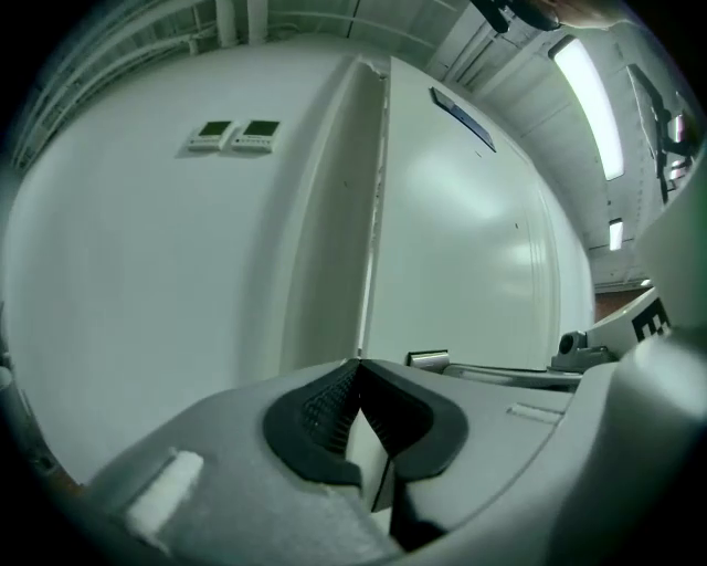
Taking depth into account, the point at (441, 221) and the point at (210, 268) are 34 cm apart.
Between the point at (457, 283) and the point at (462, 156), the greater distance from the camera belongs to the point at (462, 156).
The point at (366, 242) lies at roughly 20 cm from the camera.
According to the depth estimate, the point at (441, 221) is 23 cm from the camera.
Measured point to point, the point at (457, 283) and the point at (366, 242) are 15 cm apart.
